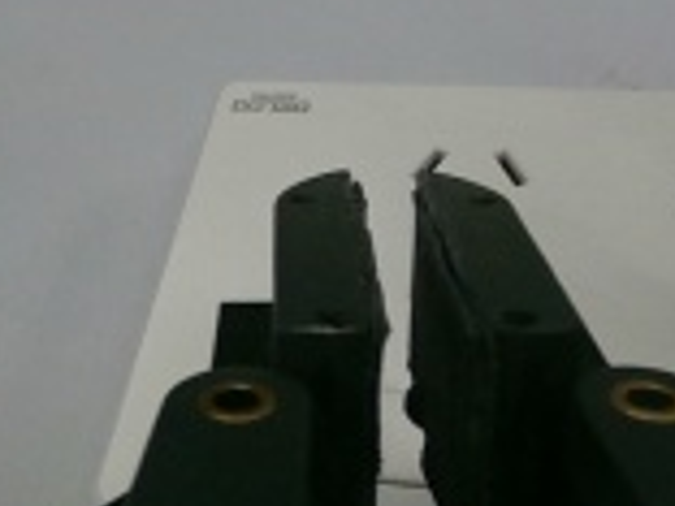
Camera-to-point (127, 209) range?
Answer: About 194 mm.
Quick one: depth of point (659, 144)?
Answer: About 157 mm.
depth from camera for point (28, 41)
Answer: About 231 mm.
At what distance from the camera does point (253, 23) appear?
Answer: About 225 mm.
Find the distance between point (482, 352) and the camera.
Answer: About 77 mm.
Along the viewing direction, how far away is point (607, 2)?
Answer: About 215 mm.
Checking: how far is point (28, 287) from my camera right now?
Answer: About 186 mm.
